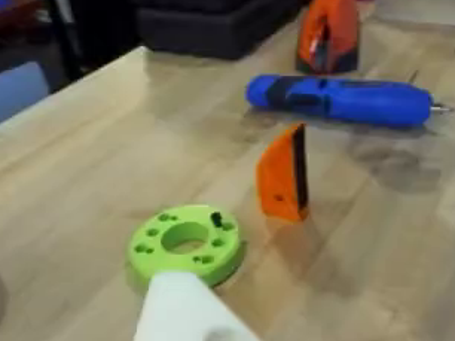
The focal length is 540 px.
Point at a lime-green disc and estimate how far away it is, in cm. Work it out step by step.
Pixel: (186, 238)
Edges: (129, 247), (242, 244)
Size in the image = sqrt((242 - 129)^2 + (247 - 244)^2) = 113 px
True size ≈ 8.8 cm
Depth = focal length * true size / size in the image = 540 * 8.8 / 113 = 42.1 cm
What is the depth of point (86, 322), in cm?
38.7
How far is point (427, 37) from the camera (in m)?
0.770
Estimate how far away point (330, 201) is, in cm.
48.2
